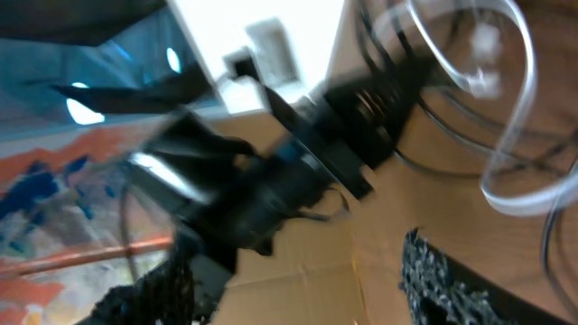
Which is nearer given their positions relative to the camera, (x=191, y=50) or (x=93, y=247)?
(x=191, y=50)

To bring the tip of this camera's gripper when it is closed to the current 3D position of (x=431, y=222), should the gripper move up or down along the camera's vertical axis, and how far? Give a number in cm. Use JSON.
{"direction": "down", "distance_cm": 5.6}

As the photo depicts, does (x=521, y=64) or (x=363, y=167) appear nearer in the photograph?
(x=363, y=167)

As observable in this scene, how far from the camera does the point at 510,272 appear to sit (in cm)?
28.7

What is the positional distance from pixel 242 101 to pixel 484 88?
2.768 feet

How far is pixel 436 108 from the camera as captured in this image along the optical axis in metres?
0.364

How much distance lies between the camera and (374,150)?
20.1 cm

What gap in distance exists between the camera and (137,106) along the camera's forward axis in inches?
42.91

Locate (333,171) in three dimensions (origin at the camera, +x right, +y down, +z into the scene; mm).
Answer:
(30, 7, 185)

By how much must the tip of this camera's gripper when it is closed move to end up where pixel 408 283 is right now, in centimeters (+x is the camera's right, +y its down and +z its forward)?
(3.3, -0.2, -1.8)

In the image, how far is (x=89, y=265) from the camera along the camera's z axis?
0.991m

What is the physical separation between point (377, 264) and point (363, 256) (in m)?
0.136

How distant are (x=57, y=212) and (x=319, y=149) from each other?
3.981 feet

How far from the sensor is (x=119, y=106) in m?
1.060

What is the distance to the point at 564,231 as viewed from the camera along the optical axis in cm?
22.5

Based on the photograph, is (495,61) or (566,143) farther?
(495,61)

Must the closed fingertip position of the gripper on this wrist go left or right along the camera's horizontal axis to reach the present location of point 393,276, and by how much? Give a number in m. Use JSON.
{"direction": "right", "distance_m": 0.032}

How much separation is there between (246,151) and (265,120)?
88.5 cm

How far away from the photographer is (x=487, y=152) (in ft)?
0.954

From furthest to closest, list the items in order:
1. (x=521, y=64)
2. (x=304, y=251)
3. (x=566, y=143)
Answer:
(x=304, y=251) > (x=521, y=64) > (x=566, y=143)

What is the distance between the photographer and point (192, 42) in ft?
2.313

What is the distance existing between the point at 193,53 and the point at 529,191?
74.7 centimetres

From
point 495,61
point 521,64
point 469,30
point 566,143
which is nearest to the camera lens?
point 566,143

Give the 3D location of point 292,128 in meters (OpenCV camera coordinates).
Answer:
(0.004, -0.022, 0.198)

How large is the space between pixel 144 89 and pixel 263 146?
45.7 cm

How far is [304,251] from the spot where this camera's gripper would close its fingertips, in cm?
95.2

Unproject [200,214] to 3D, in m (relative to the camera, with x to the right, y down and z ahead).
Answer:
(-0.068, 0.042, 0.230)
